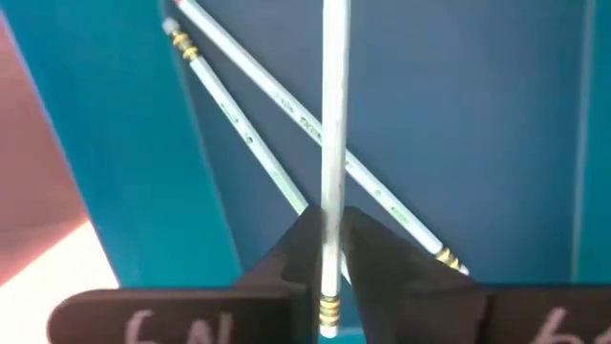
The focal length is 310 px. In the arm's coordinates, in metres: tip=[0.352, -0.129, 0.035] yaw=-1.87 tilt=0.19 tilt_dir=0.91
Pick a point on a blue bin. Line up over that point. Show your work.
Blue bin: at (480, 118)
Where the gripper would land: (341, 183)
Error right in the picture ≈ 0.057 m
Error up in the picture ≈ 0.032 m
Picture right, in the arm's axes = (cos(yaw), sin(yaw)) = (cos(-1.87), sin(-1.87)) = (-0.295, -0.956)
Picture up, in the arm's axes = (-sin(yaw), cos(yaw)) = (0.956, -0.295)
Move = error right * picture right + error up * picture up = 0.057 * (-0.295, -0.956) + 0.032 * (0.956, -0.295) = (0.014, -0.064) m
Goal = tip + move = (0.352, -0.129) + (0.014, -0.064) = (0.366, -0.193) m
Distance to move = sqrt(0.014^2 + (-0.064)^2) = 0.066 m
Lined up before moving (within 0.02 m)? 0.066 >= 0.02, so no
